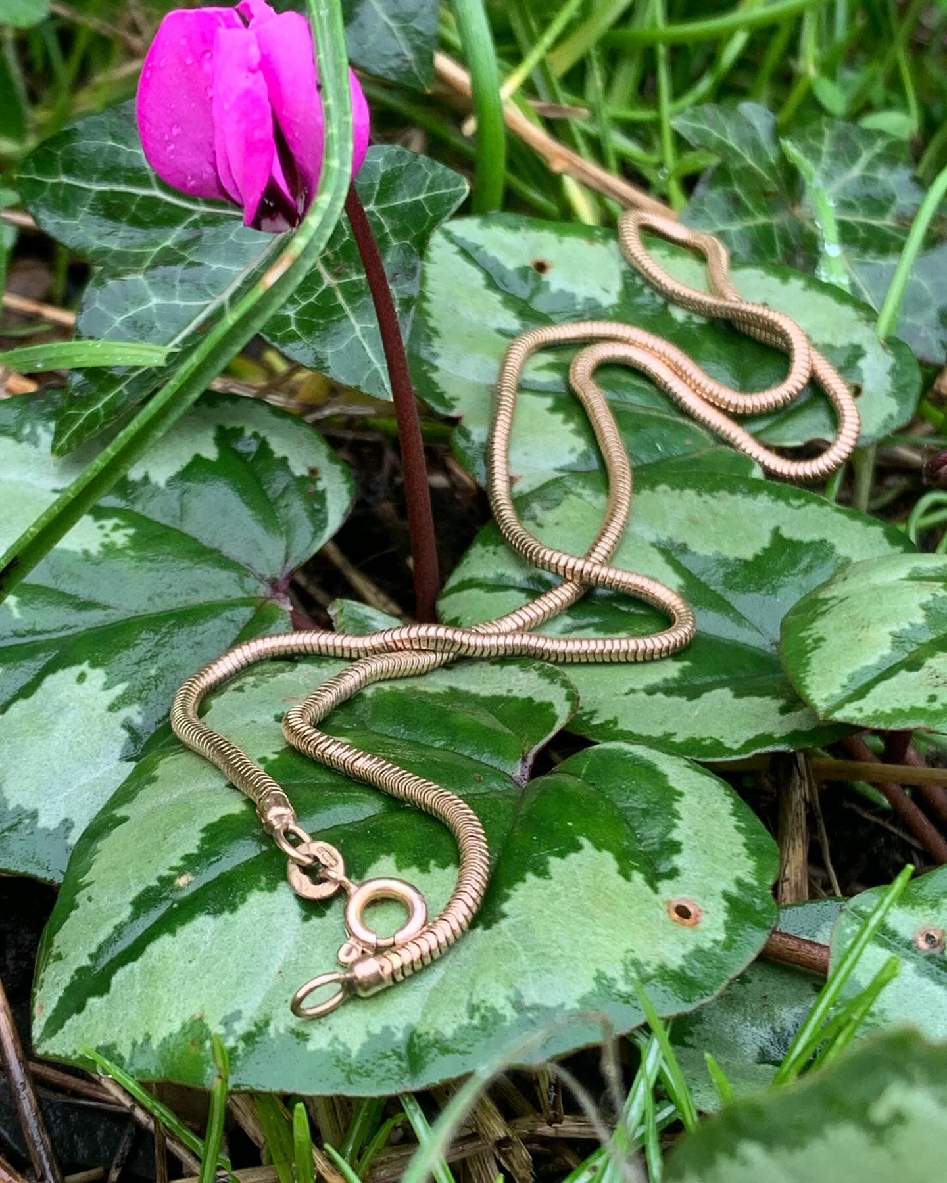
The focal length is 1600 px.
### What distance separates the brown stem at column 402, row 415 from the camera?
16.2 centimetres

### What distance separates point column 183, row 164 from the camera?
14.2 centimetres

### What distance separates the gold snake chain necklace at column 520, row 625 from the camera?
16.5 centimetres

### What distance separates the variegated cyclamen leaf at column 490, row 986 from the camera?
12.1 centimetres

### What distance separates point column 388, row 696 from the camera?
15.6 centimetres

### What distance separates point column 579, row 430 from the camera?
18.6 centimetres

